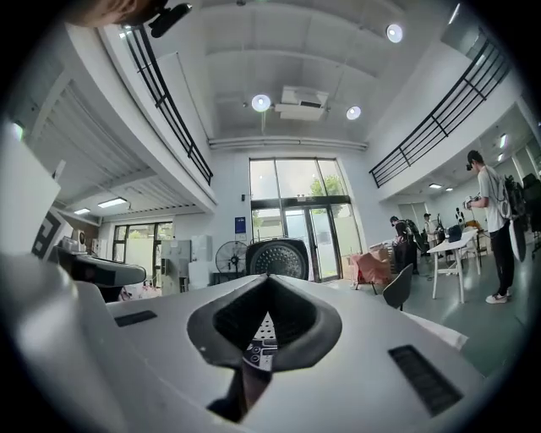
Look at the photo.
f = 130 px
In this image, the depth of the lid seen at <276, 259> is roughly 52 centimeters.
Along the camera's viewing axis, the spot at pixel <177, 276> is 250 centimeters out.
The spot at pixel <182, 153> has a depth from the camera of 176 centimeters.
The distance from the camera to the spot at pixel <226, 169> is 398 centimeters.
Measured from the camera, the farther of the spot at pixel <373, 193> and the spot at pixel <300, 243> is the spot at pixel <373, 193>.
The estimated distance from the spot at pixel <300, 243> to the lid seen at <276, 259> is 12 centimeters.
The depth of the spot at pixel <325, 186> is 432 centimeters.
